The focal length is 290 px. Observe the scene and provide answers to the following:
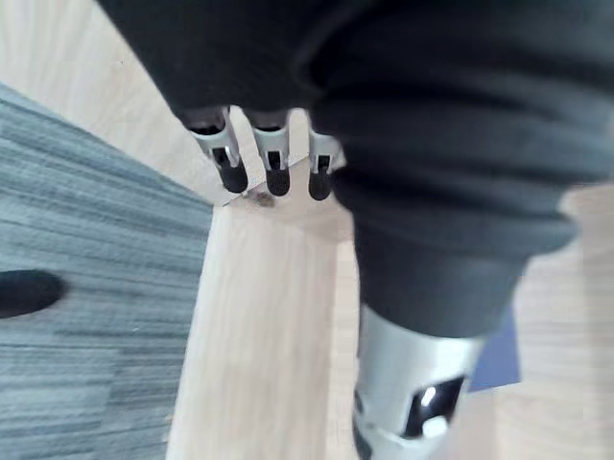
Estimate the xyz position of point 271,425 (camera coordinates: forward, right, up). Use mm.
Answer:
(588, -85, -381)

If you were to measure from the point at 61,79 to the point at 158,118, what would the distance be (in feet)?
0.395

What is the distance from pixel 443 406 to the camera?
0.096 metres

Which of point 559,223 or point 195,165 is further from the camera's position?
point 195,165

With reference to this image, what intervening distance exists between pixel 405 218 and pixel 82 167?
61.7cm

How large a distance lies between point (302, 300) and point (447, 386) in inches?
23.87

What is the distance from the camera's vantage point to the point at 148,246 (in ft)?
1.814

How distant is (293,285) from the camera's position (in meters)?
0.677

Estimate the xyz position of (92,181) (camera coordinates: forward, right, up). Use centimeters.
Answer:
(51.1, -39.0, 9.9)

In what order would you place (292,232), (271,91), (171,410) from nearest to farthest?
(271,91)
(171,410)
(292,232)

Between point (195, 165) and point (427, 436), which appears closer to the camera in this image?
point (427, 436)

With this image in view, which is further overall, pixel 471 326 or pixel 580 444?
pixel 580 444

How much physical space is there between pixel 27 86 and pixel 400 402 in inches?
22.90

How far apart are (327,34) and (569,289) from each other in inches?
21.30

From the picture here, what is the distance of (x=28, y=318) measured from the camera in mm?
429

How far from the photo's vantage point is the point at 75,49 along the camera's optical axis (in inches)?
12.23

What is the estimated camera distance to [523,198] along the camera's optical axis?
67mm

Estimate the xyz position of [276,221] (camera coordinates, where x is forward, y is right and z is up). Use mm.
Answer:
(661, -85, 37)

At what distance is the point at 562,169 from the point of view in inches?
2.55

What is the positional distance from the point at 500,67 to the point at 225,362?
603 millimetres

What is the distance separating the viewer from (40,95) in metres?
0.408

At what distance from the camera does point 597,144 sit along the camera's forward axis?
6.4 centimetres

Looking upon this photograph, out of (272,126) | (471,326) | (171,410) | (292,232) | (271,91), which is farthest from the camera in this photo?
(292,232)
